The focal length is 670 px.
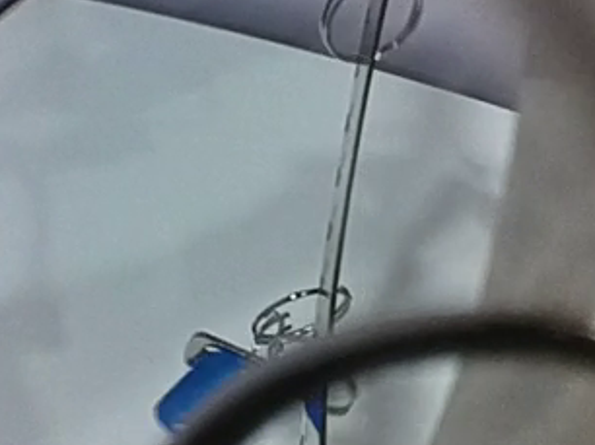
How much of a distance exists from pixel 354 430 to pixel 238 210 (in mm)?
206

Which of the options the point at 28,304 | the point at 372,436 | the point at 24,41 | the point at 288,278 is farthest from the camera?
the point at 24,41

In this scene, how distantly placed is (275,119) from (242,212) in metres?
0.126

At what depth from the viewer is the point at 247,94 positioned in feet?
2.104

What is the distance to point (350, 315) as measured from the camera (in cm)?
47.6

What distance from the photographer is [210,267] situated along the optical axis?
49.1 cm

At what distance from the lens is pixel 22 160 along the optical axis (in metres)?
0.541

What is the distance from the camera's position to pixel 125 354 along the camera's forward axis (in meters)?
0.430

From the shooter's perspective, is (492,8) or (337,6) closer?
(492,8)

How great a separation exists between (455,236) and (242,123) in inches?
8.61

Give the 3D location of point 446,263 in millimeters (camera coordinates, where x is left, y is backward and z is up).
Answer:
(-119, -524, -33)

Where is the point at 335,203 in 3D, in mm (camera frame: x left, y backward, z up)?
(-31, -552, 16)

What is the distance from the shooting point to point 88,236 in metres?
0.494

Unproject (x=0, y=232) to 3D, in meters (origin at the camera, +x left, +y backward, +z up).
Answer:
(0.230, -0.484, -0.009)

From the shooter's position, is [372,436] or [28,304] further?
[28,304]

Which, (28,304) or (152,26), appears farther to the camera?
(152,26)

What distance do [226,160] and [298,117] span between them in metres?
0.095

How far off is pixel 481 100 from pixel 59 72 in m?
0.467

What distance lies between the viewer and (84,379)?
413 millimetres

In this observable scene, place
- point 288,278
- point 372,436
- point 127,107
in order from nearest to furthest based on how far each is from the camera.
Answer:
point 372,436 → point 288,278 → point 127,107

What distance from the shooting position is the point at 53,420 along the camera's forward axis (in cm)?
39.0

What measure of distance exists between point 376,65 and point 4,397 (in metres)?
0.526

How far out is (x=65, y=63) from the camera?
0.645m
